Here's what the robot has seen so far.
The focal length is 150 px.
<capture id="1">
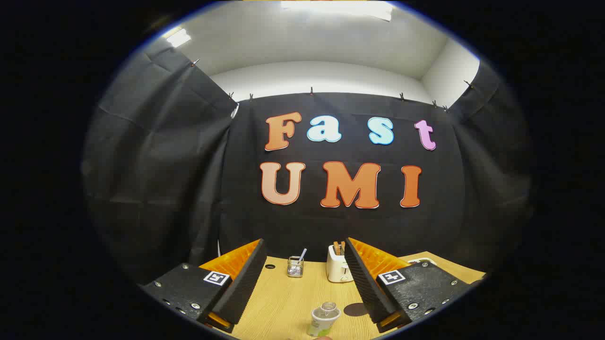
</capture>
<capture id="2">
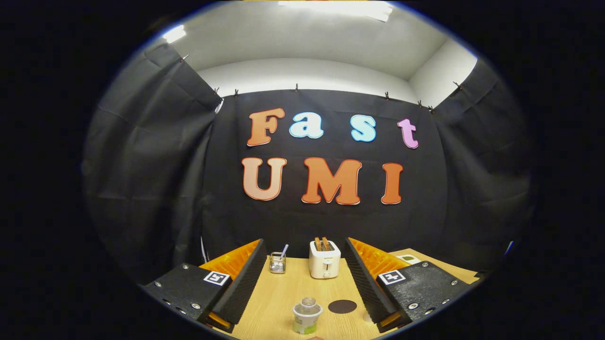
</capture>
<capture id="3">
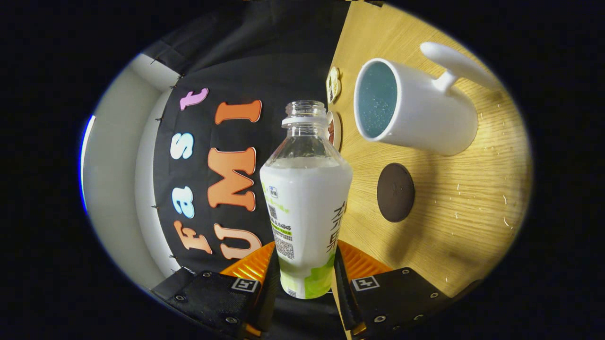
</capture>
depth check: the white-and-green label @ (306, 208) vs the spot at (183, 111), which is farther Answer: The spot at (183, 111).
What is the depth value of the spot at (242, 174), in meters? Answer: 0.707 m.
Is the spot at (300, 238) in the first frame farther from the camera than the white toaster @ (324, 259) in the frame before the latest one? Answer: Yes.
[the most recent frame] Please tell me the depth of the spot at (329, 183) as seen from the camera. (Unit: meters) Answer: 0.080 m.
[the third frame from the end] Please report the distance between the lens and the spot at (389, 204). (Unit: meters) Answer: 0.792 m.
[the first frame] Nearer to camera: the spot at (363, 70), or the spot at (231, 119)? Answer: The spot at (231, 119).
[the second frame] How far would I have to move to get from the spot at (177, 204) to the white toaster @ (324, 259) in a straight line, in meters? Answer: 0.826 m.
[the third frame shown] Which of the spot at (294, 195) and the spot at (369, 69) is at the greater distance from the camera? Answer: The spot at (369, 69).
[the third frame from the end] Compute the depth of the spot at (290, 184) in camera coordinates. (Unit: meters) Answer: 0.889 m.
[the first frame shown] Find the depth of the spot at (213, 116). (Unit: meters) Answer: 0.910 m.
